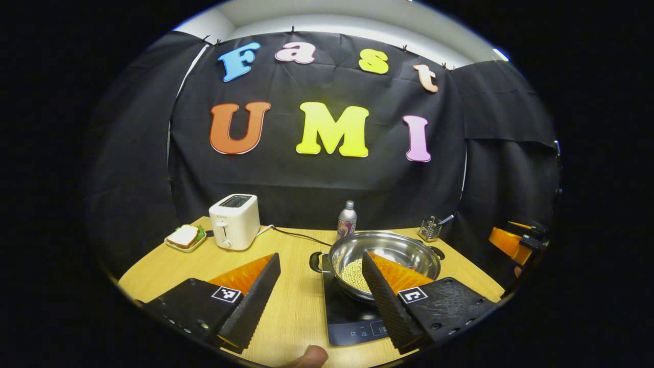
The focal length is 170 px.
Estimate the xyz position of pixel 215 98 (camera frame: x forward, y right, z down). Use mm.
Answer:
(565, -563, -513)

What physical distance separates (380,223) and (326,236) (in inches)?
14.07

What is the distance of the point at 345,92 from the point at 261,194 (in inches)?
27.38

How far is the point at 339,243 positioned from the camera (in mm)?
347

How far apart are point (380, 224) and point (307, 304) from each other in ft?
2.077

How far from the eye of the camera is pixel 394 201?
0.783m

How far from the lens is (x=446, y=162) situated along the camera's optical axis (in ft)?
2.398

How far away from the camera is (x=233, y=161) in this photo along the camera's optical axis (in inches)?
25.63

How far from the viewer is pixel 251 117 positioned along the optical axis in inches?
24.80

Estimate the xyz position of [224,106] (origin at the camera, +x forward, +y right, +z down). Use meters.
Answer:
(0.586, -0.494, -0.448)

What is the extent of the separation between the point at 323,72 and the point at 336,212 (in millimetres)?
833

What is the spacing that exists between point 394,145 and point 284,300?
32.52 inches

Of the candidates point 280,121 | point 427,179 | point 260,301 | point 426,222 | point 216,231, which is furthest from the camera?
point 427,179

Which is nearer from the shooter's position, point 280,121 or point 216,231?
point 216,231

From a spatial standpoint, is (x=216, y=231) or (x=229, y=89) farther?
(x=229, y=89)

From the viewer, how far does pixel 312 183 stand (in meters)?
0.732

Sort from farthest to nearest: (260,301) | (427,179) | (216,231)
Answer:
(427,179)
(216,231)
(260,301)

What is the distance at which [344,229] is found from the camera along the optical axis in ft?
1.675

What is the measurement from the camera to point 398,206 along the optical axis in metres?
0.785

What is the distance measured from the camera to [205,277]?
0.272 m

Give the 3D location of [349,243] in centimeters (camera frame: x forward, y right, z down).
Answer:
(36.9, 5.5, 15.2)

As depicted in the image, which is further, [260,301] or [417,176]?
[417,176]

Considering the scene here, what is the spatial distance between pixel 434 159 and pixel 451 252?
0.557 meters
